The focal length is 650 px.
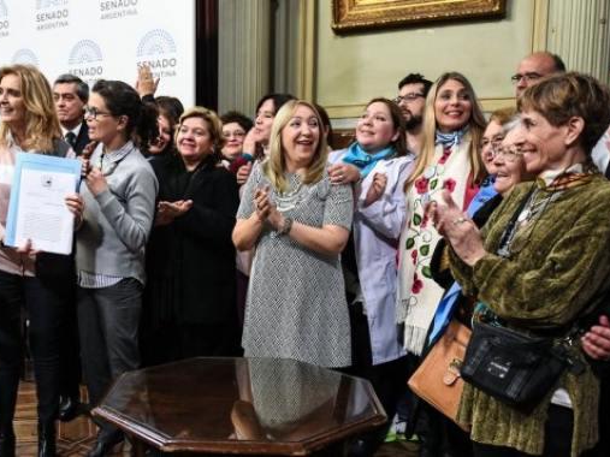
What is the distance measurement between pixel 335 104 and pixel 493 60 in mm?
1034

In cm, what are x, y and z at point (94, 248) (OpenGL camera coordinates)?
(-75, -7, -232)

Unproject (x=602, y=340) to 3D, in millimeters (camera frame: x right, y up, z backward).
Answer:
(594, -225, -1325)

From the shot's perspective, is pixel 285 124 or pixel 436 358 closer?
pixel 436 358

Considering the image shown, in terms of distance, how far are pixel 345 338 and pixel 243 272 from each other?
620 mm

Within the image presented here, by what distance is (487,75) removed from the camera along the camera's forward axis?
3.77 m

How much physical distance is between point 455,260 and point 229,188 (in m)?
1.29

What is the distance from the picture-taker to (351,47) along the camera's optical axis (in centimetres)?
418

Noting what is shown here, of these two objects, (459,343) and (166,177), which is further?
(166,177)

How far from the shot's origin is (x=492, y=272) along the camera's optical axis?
1.36 meters

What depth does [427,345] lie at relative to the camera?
190 cm

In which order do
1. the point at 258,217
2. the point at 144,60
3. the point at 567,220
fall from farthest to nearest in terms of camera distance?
the point at 144,60
the point at 258,217
the point at 567,220

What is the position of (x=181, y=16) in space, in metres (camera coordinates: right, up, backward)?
(-0.74, 1.27, -3.91)

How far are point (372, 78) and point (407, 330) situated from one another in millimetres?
2238

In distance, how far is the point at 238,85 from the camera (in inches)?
167

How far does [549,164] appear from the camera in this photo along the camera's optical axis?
1429mm

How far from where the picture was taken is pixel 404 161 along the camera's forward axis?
2.52 m

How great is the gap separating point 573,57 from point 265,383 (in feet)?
7.67

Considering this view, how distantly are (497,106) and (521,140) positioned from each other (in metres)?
2.43

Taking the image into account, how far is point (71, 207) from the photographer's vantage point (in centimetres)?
218

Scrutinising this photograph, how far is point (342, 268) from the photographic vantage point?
2.44 metres

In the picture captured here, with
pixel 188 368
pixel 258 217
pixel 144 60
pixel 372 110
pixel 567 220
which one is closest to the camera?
pixel 567 220

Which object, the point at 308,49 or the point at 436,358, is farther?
the point at 308,49
